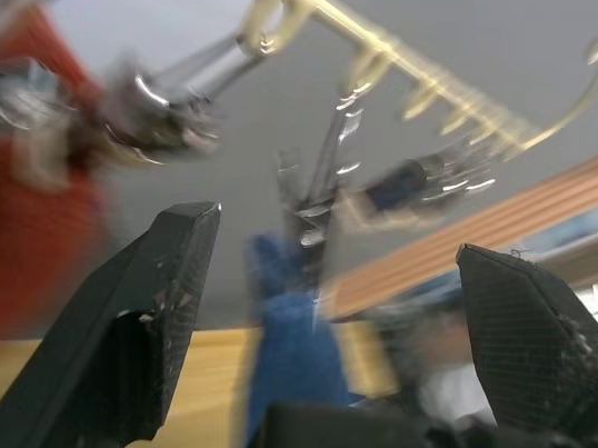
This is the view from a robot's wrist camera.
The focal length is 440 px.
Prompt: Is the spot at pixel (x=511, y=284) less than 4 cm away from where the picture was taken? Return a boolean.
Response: false

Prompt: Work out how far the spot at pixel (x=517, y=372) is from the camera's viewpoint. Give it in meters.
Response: about 0.079 m

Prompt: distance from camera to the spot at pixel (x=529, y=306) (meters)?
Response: about 0.078 m

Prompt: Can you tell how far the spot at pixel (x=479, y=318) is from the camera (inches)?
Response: about 3.8 in

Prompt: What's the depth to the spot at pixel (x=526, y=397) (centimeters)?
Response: about 7.5 cm

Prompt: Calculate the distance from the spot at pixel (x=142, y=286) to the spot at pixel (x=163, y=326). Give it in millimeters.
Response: about 7 mm

